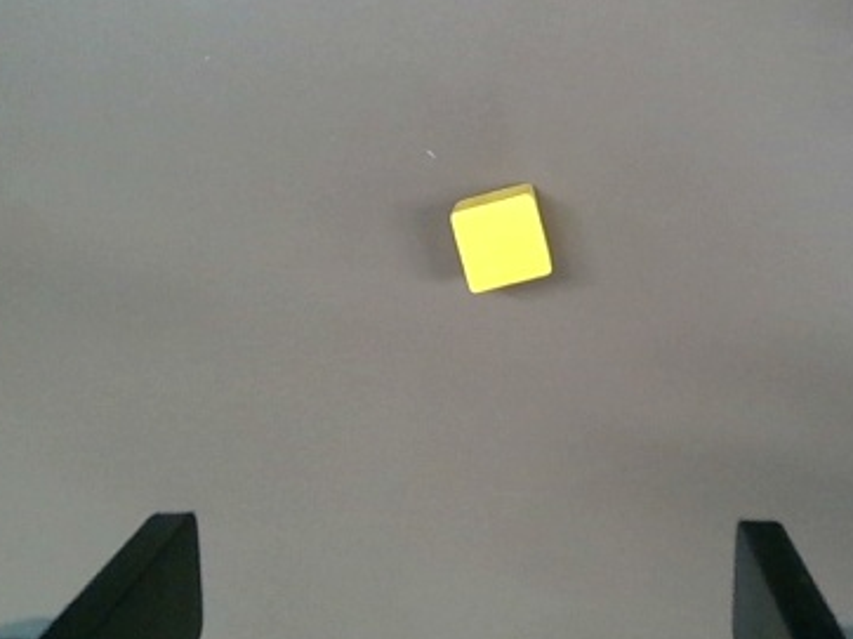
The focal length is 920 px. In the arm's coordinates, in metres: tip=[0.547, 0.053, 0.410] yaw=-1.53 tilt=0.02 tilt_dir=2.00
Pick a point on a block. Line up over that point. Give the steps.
Block: at (500, 241)
Spot straight below the gripper: (524, 235)
Error right in the picture: about -0.014 m
Error up in the picture: about -0.003 m
Picture right, in the arm's axes = (cos(yaw), sin(yaw)) = (cos(-1.53), sin(-1.53)) = (0.041, -0.999)
Picture up, in the arm's axes = (-sin(yaw), cos(yaw)) = (0.999, 0.041)
Move = error right * picture right + error up * picture up = -0.014 * (0.041, -0.999) + (-0.003) * (0.999, 0.041) = (-0.004, 0.014) m
Target = tip + move = (0.547, 0.053) + (-0.004, 0.014) = (0.543, 0.067) m
Length of the move = sqrt((-0.004)^2 + 0.014^2) = 0.015 m
Lined up before the move (within 0.02 m)? 0.015 < 0.02, so yes
